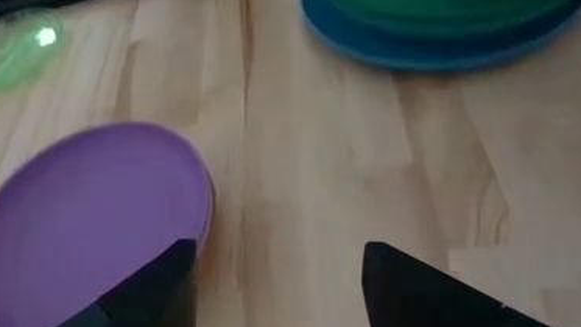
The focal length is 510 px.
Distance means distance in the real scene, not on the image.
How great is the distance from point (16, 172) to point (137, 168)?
0.105m

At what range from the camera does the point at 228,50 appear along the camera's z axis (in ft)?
1.753

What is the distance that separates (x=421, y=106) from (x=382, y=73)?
0.179 feet

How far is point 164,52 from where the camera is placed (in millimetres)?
558

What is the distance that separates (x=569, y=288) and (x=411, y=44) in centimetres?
23.1

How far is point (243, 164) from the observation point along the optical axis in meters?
0.427

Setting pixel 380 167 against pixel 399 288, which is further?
pixel 380 167

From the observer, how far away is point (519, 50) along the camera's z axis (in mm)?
433

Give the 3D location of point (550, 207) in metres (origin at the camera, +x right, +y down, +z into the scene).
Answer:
(0.173, 0.030, 0.353)

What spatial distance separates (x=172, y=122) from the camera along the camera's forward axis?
47.9 centimetres

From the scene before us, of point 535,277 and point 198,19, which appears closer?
point 535,277

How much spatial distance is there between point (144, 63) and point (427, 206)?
348mm

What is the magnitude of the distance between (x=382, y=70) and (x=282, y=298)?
23.4 cm

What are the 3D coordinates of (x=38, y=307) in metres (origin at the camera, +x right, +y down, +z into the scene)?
(-0.179, 0.102, 0.338)

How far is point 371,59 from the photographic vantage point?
0.454 m

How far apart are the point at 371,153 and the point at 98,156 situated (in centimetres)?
22.8

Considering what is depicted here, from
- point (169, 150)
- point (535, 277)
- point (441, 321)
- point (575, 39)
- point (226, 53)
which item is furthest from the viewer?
point (226, 53)

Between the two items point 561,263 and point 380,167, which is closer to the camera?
point 561,263

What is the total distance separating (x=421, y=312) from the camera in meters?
0.081

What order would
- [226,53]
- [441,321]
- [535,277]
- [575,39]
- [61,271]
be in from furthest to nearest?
[226,53] > [575,39] > [61,271] > [535,277] > [441,321]

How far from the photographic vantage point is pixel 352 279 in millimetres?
342

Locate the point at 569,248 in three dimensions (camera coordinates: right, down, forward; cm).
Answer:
(17.5, 5.4, 33.2)

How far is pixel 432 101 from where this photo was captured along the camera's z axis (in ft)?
1.423
